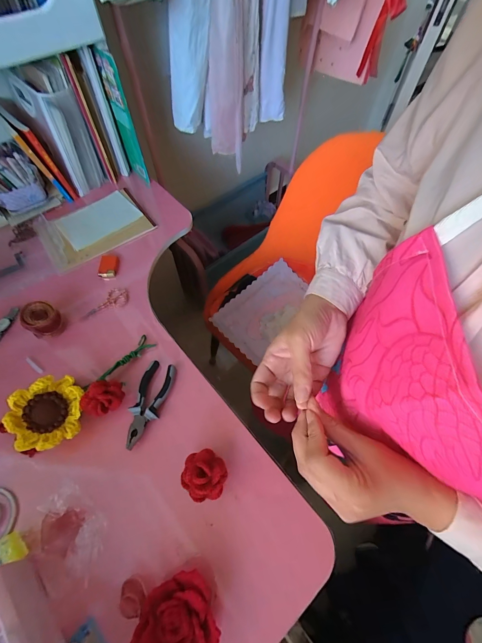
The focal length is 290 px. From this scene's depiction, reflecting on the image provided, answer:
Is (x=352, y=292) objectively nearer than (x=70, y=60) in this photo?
Yes

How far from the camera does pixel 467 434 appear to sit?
168mm

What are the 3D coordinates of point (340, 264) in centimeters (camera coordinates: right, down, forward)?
(11.4, -6.5, 32.9)

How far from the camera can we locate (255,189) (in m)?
1.59

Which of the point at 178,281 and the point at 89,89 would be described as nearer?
the point at 89,89

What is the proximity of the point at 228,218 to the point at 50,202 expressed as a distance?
0.99 m

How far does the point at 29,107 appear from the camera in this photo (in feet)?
2.35

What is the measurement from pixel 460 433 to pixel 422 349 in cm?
5.3

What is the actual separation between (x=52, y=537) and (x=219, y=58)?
1.06 m

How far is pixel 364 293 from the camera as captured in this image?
33.2cm

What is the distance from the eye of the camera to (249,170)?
152.2cm

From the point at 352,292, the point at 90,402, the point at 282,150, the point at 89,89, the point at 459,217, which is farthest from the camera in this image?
the point at 282,150

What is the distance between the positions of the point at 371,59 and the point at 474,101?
1180mm

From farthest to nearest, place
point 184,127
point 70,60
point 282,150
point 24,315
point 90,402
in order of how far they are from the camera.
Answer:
point 282,150
point 184,127
point 70,60
point 24,315
point 90,402

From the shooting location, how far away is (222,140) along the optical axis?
2.979ft

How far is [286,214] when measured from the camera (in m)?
0.92

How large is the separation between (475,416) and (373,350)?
89 mm

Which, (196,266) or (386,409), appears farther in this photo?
(196,266)

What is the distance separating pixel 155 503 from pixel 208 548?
0.10 metres

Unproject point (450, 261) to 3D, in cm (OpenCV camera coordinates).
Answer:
(13.6, -3.9, 18.7)

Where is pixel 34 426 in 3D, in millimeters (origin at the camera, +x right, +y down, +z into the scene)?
(-326, 166, 454)

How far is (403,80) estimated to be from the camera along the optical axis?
107.7 centimetres

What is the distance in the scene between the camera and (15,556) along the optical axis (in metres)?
0.40
